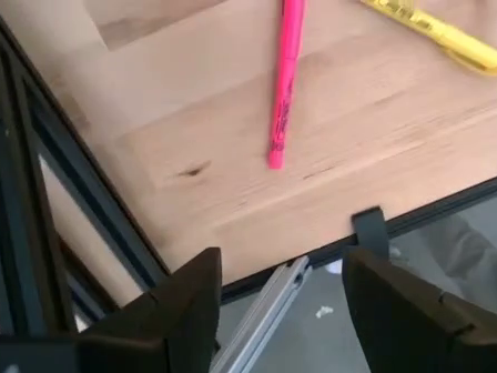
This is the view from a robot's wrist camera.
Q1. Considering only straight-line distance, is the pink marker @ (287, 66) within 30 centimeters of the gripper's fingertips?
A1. yes

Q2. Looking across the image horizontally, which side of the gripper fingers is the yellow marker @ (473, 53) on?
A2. right

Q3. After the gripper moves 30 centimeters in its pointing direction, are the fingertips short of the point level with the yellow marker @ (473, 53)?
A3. no

